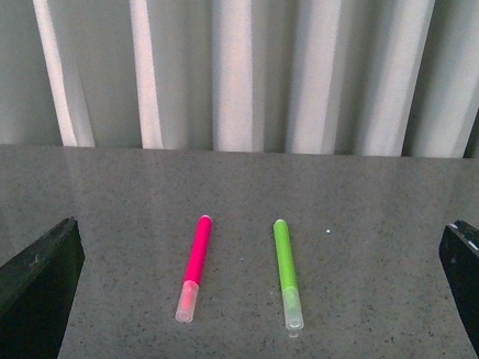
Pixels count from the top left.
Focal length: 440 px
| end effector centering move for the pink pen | left 3.3 cm / down 26.1 cm |
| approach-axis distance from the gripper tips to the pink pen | 22.8 cm |
